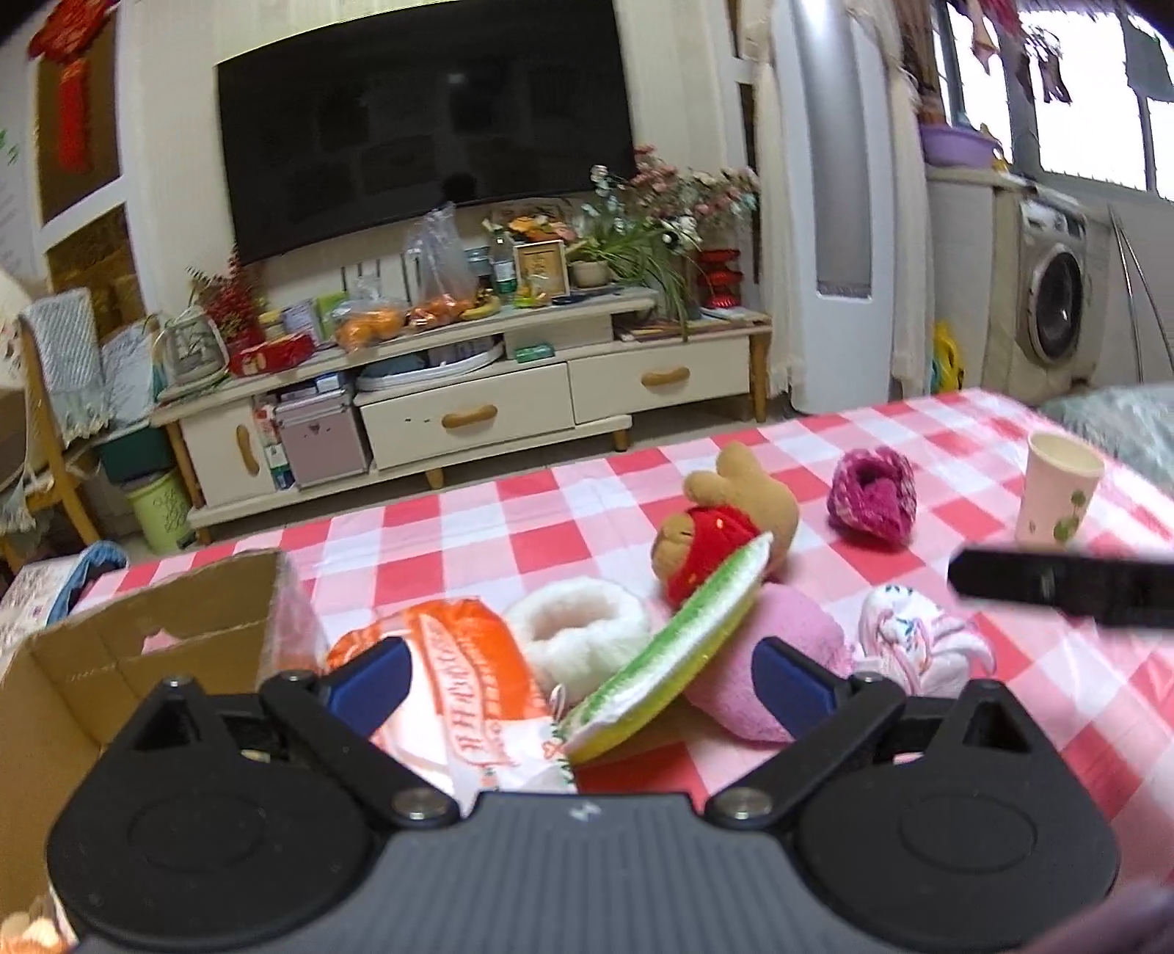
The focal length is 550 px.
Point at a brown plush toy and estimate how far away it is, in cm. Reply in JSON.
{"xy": [739, 501], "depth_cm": 31.2}
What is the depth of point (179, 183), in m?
1.08
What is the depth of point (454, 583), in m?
0.38
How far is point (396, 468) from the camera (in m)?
1.37
